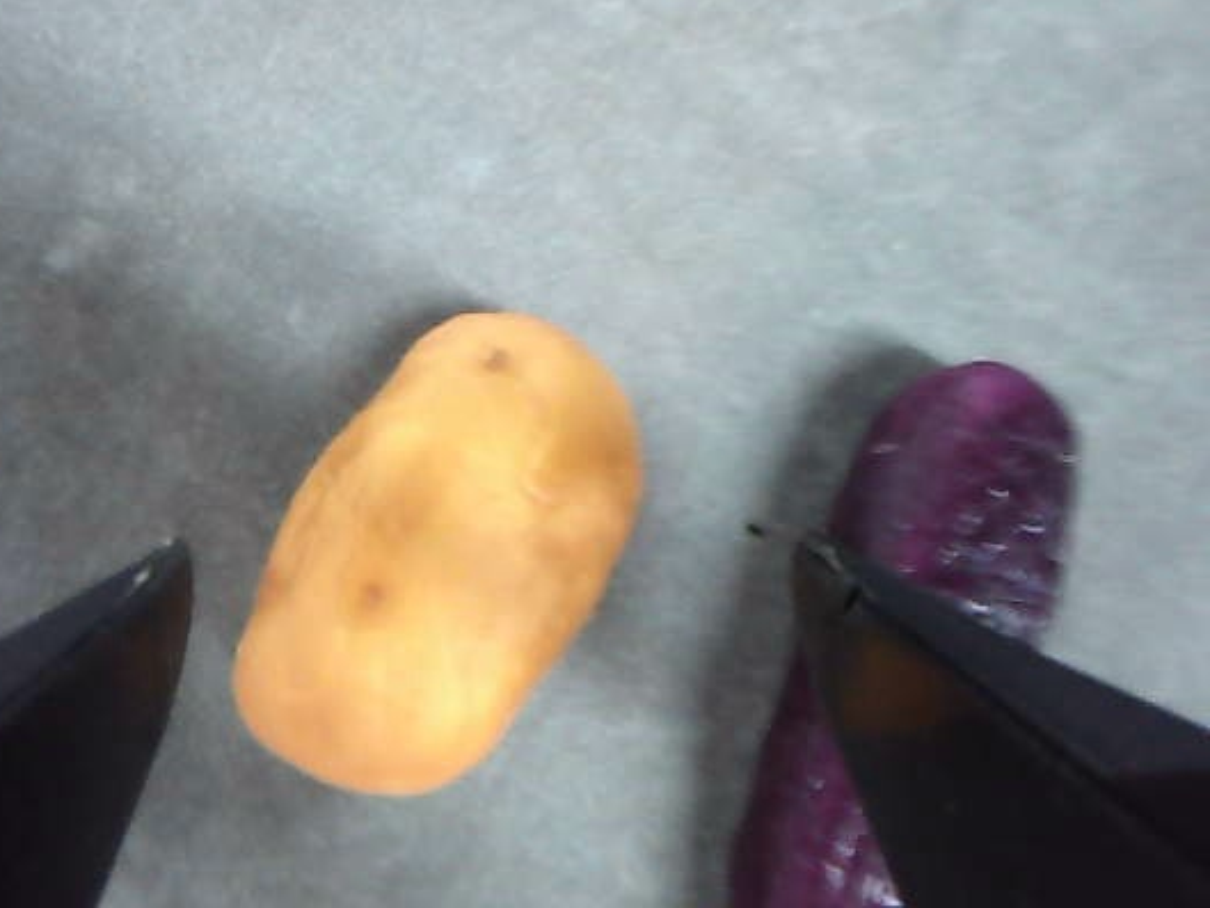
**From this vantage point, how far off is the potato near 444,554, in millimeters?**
roughly 175 mm

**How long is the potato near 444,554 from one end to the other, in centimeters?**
roughly 9.3 cm

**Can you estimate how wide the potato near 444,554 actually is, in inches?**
roughly 2.2 in

